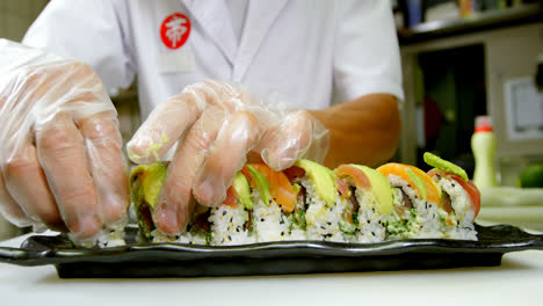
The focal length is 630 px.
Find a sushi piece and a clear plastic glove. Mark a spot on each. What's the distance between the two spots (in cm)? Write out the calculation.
Sushi piece: pixel (456, 196), depth ≈ 38.9 cm
Clear plastic glove: pixel (218, 144), depth ≈ 37.3 cm
Difference in the image plane ≈ 14.9 cm
Depth difference = 38.9 - 37.3 = 1.6 cm
Straight-line distance = √(difference in the image plane² + depth difference²) = √(14.9² + 1.6²) = 15.0 cm
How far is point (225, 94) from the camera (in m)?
0.421
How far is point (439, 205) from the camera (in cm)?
38.8
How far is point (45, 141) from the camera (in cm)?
38.1
